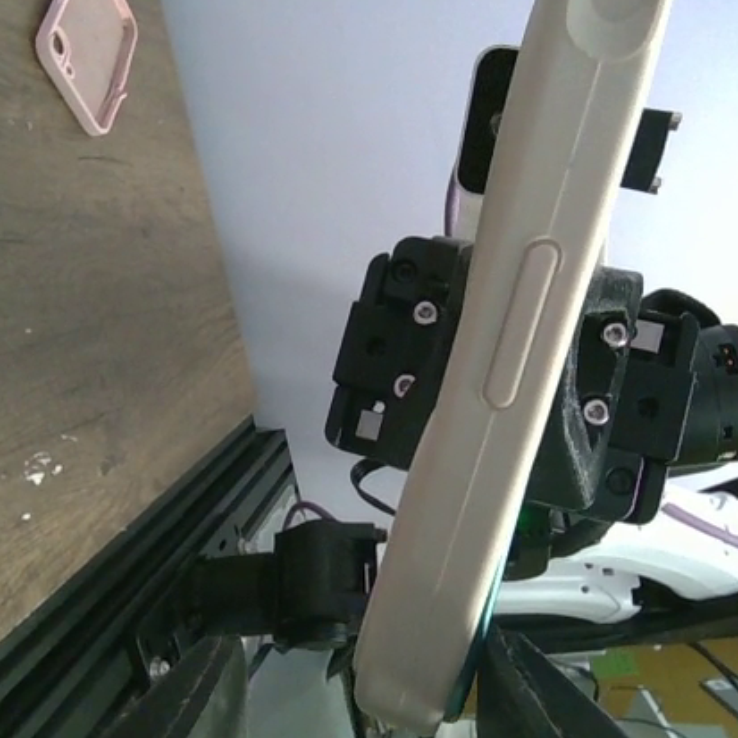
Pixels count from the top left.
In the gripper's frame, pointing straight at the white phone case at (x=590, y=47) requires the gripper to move up.
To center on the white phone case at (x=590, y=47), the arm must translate right.
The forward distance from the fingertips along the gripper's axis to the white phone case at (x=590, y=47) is 0.5 centimetres.
